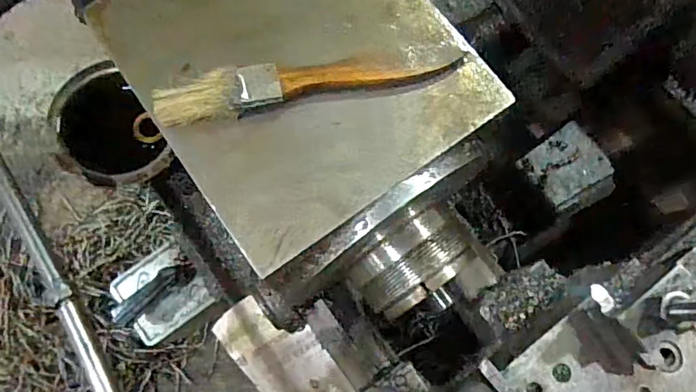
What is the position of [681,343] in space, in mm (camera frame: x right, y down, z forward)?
(210, 93, 319)

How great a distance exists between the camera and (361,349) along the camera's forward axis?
1.267 feet

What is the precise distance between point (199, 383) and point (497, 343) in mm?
971

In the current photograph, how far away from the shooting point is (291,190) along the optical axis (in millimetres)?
239

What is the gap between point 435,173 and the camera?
9.67 inches

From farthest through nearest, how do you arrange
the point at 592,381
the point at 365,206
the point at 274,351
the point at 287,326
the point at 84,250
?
the point at 84,250, the point at 274,351, the point at 287,326, the point at 592,381, the point at 365,206

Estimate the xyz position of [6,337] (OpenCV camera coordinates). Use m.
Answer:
(-0.769, 0.319, 1.137)

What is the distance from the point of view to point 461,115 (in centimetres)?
25.1

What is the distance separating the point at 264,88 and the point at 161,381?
1.11 meters

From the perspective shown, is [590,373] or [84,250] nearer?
[590,373]

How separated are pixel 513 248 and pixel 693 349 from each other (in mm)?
494

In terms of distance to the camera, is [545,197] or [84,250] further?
[84,250]

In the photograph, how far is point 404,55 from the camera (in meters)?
0.25

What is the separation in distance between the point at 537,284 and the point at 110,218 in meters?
1.14

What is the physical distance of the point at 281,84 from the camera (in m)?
0.24

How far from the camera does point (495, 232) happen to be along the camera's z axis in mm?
813

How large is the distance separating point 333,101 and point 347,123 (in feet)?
0.04

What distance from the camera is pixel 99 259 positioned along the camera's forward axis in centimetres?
113.2

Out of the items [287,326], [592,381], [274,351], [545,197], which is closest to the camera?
[592,381]

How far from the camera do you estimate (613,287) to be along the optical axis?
0.32 m

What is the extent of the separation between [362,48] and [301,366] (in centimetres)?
33.1

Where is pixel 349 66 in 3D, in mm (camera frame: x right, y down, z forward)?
(1, -64, 250)

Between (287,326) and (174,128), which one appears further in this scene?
(287,326)
